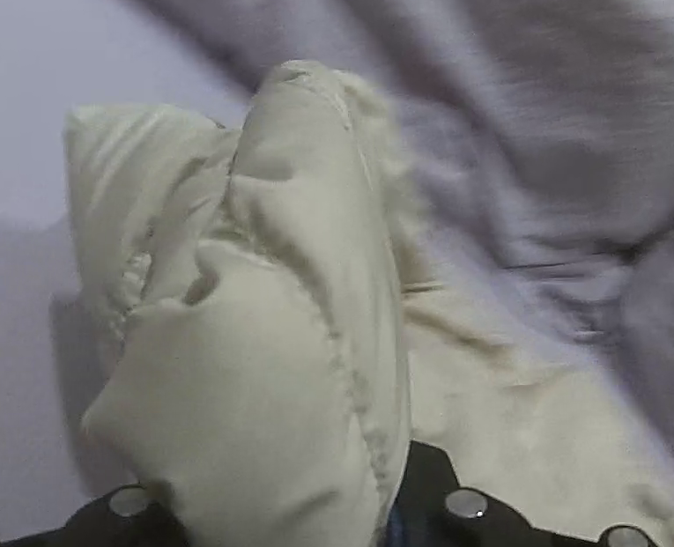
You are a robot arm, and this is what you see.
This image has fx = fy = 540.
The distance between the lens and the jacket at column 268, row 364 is 0.078 m.
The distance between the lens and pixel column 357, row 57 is 0.402 m.
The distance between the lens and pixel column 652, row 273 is 0.492 m.
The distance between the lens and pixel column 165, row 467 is 0.076 m.
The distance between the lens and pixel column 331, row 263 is 0.089 m.
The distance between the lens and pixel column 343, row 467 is 0.080 m.
